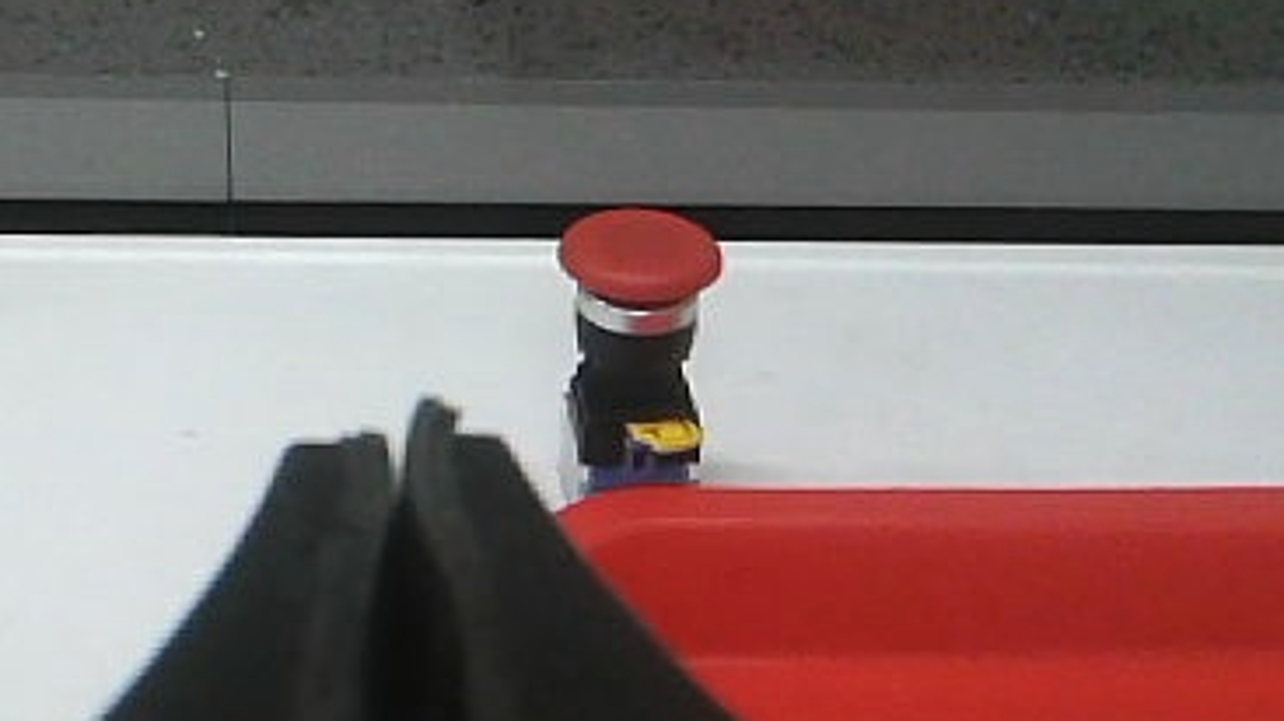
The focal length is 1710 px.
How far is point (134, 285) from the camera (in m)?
0.54
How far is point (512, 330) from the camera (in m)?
0.52
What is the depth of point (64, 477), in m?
0.45
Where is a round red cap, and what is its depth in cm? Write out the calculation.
Location: (642, 257)
Edge pixels: (561, 259), (718, 259)
Apparent size = 718 - 561 = 157 px
Actual size: about 3.6 cm
Distance = focal length * actual size / apparent size = 1710 * 3.6 / 157 = 39.2 cm
